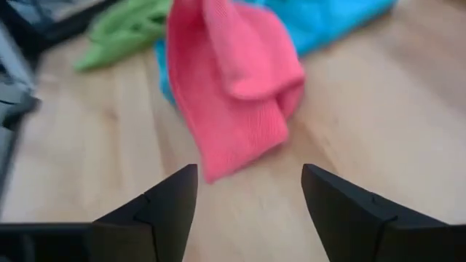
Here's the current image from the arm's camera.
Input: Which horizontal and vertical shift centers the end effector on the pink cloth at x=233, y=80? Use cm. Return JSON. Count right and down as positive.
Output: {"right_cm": -1.0, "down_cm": -2.6}
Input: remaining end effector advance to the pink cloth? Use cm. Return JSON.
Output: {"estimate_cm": 11.3}
